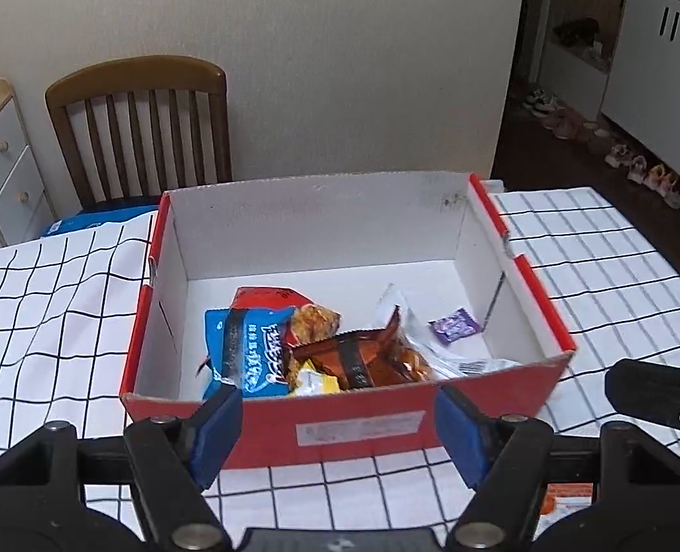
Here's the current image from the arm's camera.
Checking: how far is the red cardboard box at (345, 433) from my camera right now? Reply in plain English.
Along the camera's viewing axis, the red cardboard box at (345, 433) is 11.7 in out.

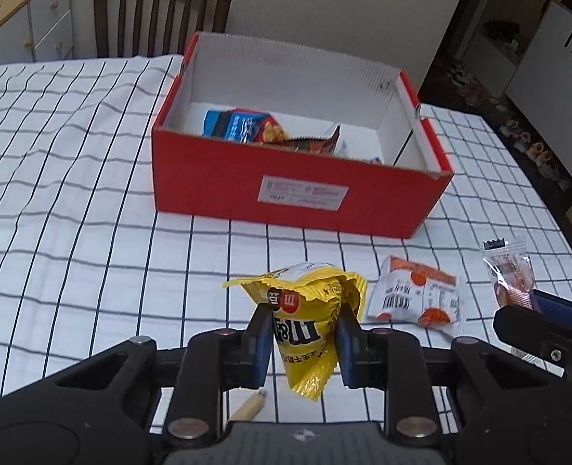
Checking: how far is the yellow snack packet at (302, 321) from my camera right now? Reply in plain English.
Along the camera's viewing axis, the yellow snack packet at (302, 321) is 5.4 in out.

